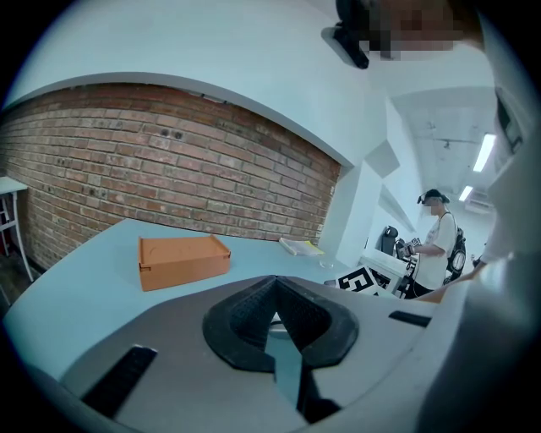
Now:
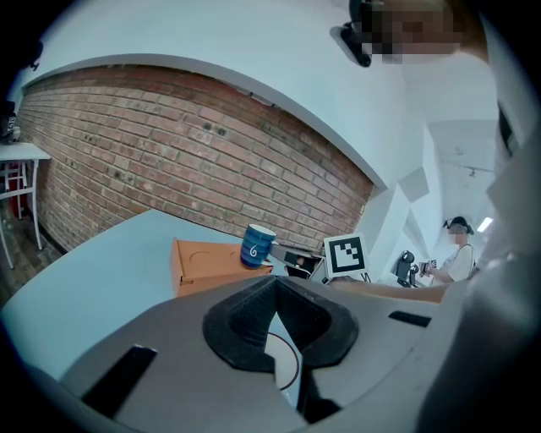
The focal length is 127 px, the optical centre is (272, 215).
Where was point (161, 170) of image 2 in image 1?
[129, 180]
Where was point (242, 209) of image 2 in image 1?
[207, 205]
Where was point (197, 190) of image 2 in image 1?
[163, 194]
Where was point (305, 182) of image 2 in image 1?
[267, 171]
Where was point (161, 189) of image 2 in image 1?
[132, 199]
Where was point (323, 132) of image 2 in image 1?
[276, 120]
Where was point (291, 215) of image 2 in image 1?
[257, 204]
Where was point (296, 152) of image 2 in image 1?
[253, 143]
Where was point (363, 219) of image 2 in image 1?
[334, 200]
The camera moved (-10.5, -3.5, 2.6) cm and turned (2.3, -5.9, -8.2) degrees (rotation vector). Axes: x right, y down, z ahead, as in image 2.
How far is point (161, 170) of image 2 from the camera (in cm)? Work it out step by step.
In image 1: (129, 180)
Lens distortion: too large to triangulate
Depth ≈ 45.1 cm
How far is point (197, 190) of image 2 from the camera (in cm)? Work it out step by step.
In image 1: (163, 194)
Lens distortion: too large to triangulate
Depth ≈ 52.4 cm
